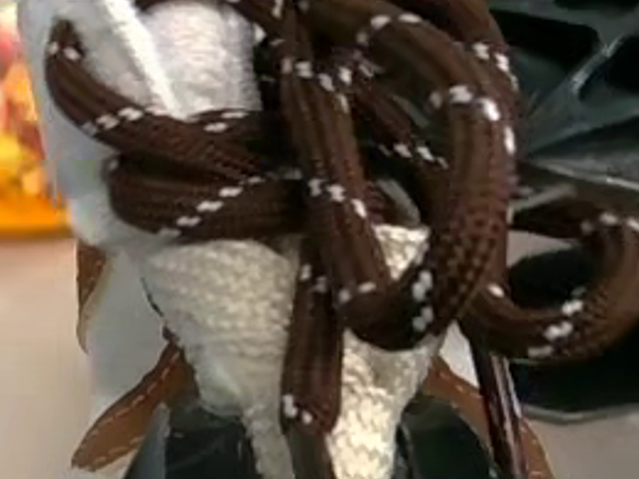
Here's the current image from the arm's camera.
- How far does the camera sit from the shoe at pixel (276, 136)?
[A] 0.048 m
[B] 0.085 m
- B
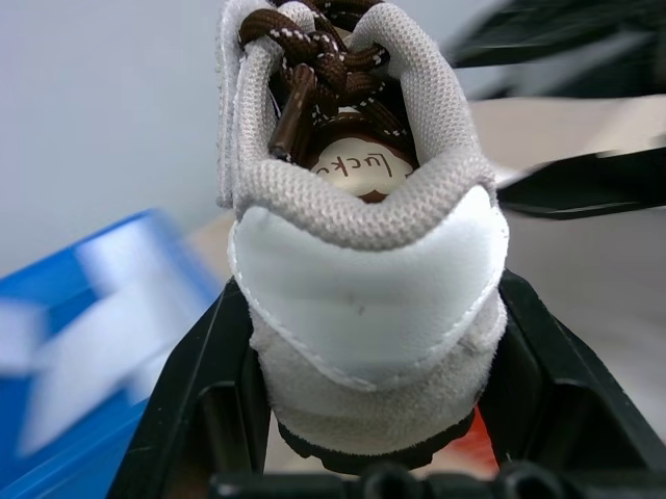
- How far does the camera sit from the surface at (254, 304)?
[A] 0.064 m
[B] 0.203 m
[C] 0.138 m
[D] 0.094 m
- A
